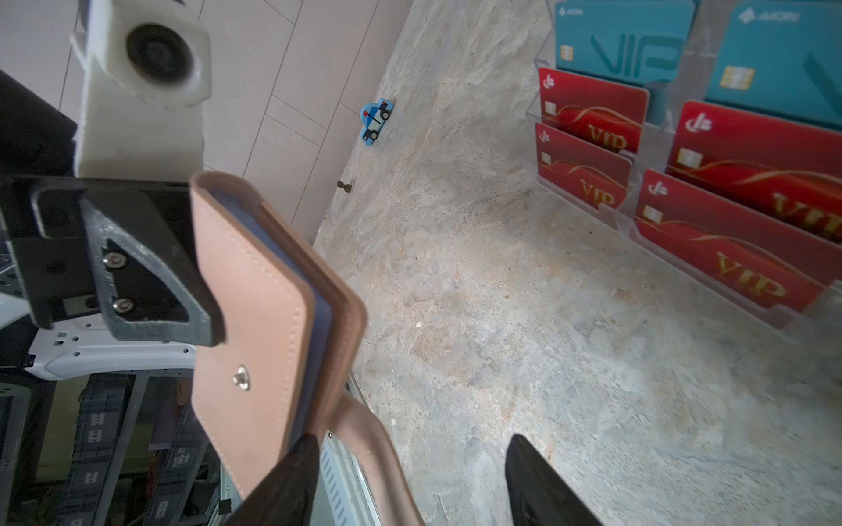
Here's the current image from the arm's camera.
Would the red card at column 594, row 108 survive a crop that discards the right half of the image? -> no
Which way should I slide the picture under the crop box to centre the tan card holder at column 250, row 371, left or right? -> right
